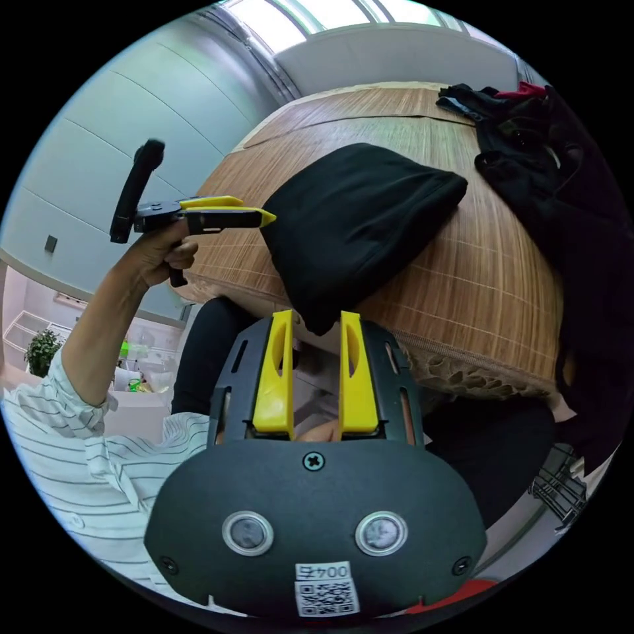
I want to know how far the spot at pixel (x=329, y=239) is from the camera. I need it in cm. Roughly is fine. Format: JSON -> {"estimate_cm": 26}
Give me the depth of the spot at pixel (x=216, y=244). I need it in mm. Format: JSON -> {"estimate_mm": 592}
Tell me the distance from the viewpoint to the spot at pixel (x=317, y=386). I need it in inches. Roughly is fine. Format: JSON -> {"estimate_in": 39}
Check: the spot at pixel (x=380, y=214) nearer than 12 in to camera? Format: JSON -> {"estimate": true}
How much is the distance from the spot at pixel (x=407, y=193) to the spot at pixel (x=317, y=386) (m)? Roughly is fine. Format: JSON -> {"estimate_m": 0.97}
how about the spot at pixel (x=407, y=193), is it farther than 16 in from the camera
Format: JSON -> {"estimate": false}
